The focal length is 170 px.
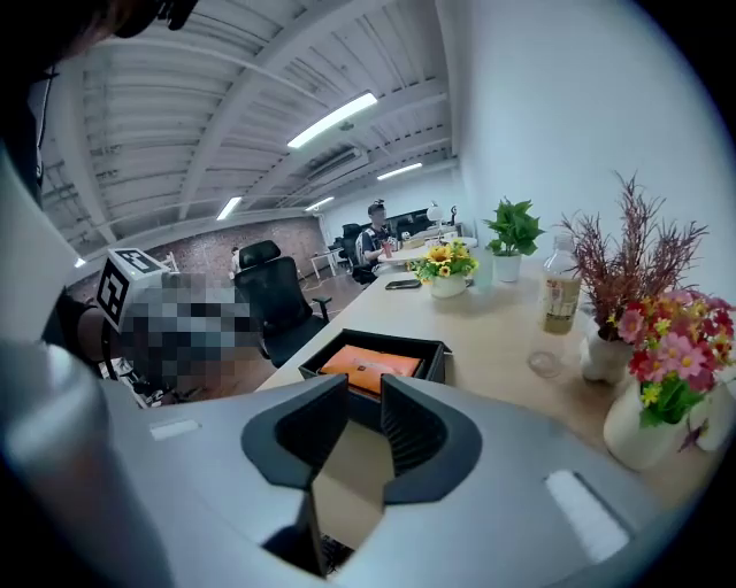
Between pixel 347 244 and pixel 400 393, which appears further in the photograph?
pixel 347 244

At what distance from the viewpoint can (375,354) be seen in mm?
264

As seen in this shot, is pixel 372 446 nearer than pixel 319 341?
Yes

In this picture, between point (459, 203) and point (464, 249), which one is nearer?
point (464, 249)

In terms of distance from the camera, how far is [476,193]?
104.50 inches

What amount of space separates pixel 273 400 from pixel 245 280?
1.48 meters

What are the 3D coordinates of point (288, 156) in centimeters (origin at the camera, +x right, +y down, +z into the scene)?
(-162.9, -273.8, 281.4)

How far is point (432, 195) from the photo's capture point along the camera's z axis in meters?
4.38

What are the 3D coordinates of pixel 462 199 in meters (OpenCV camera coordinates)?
(2.587, -2.514, 4.065)

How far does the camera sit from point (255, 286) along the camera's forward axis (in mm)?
1247

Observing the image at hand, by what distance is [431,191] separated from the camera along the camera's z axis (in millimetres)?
4347

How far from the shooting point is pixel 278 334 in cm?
134.2

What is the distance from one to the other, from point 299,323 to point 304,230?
190.69 inches

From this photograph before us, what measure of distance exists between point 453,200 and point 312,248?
4.59 meters

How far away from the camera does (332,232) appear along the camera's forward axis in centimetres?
555.9

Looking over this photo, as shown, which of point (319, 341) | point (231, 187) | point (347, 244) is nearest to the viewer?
point (319, 341)

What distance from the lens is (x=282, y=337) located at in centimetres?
129.2

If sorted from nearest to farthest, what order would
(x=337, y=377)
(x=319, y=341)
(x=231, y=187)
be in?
1. (x=337, y=377)
2. (x=319, y=341)
3. (x=231, y=187)

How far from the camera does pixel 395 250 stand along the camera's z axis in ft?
5.99

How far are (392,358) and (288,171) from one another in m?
4.08

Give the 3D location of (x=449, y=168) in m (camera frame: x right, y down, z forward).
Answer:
(2.249, -3.423, 3.965)

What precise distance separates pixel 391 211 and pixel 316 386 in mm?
5432

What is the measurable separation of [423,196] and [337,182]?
251.2 centimetres
